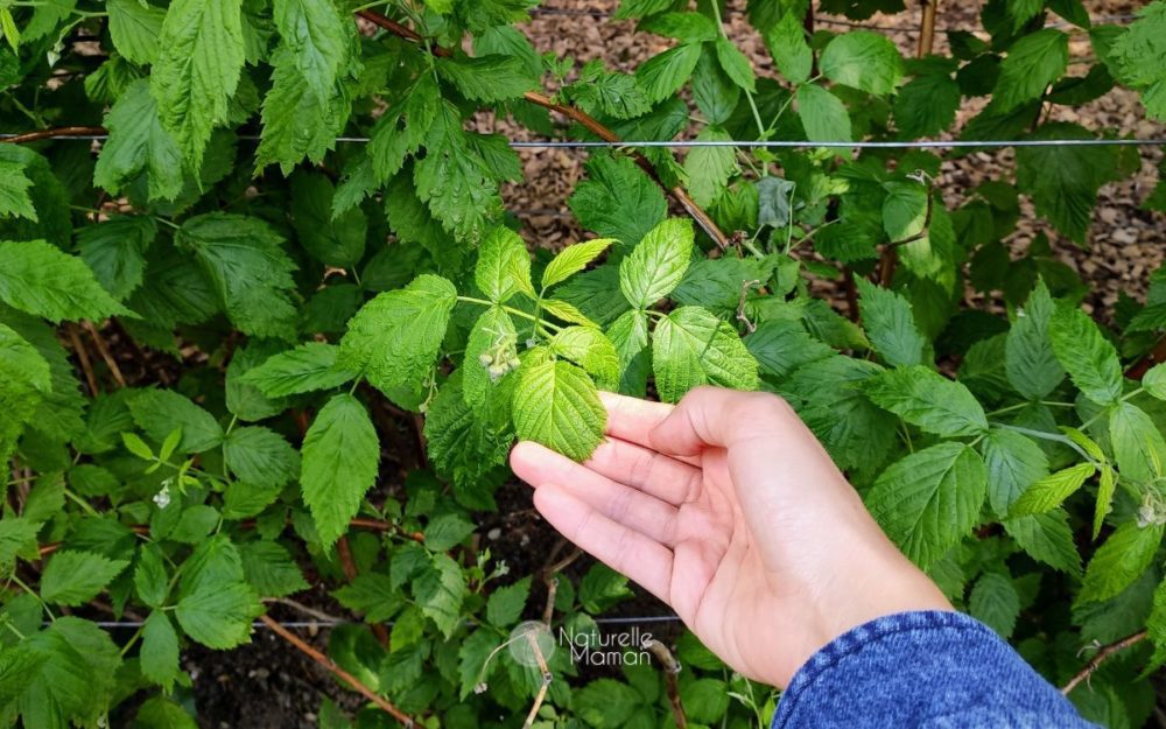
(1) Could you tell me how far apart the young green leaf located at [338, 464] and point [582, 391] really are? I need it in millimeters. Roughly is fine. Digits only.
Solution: 151
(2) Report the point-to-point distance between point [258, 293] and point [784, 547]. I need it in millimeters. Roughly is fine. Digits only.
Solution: 275
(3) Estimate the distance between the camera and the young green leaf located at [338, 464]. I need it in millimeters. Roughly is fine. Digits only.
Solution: 540
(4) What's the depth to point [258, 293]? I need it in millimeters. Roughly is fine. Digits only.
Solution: 568
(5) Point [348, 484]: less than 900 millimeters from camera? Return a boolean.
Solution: True
